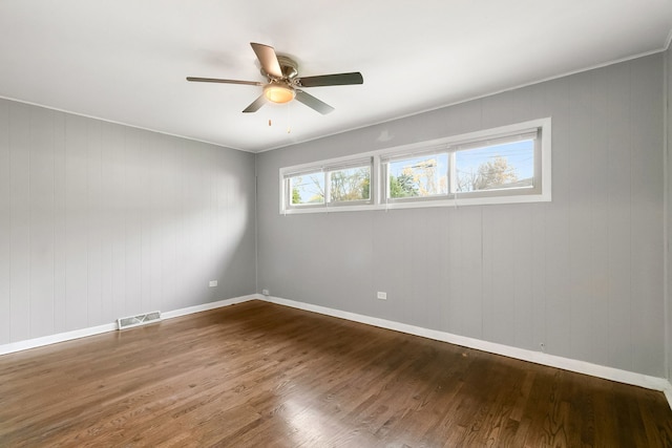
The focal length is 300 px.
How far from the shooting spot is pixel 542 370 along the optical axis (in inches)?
104

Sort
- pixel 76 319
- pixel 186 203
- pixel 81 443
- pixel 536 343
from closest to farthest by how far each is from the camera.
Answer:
pixel 81 443 < pixel 536 343 < pixel 76 319 < pixel 186 203

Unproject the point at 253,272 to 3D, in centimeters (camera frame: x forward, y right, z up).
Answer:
(540, -150, -88)

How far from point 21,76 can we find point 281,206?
10.6 ft

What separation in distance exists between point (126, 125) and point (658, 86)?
218 inches

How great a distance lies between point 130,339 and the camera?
3.48 meters

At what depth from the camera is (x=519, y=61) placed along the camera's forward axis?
2.44 m

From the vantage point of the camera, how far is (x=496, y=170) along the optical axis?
306 centimetres

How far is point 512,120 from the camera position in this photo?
2910 millimetres

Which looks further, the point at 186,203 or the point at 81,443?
the point at 186,203

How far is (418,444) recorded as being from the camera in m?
1.76

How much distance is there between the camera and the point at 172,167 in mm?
4387

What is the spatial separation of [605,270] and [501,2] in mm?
2242

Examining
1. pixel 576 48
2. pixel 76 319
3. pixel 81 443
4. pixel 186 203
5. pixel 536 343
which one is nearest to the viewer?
pixel 81 443

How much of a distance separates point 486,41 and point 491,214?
1.58 meters

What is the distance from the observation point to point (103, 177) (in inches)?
148

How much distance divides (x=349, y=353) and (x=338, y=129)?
9.43 feet

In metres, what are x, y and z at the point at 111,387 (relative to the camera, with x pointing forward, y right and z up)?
(2.42, -1.82, -1.33)

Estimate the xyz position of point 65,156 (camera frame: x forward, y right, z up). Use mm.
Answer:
(3477, -3159, 785)

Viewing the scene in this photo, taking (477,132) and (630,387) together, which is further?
(477,132)

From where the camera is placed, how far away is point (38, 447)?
5.73ft

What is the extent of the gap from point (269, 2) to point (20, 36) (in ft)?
5.94
